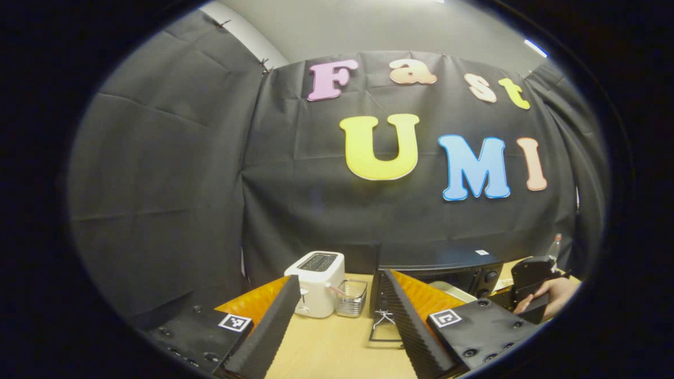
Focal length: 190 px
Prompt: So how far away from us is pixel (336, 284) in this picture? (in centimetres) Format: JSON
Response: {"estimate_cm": 44.1}

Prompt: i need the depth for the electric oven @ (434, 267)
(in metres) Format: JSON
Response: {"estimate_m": 0.354}

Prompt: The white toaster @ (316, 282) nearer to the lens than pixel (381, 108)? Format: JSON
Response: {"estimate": true}

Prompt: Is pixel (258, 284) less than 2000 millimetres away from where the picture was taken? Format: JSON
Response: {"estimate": true}

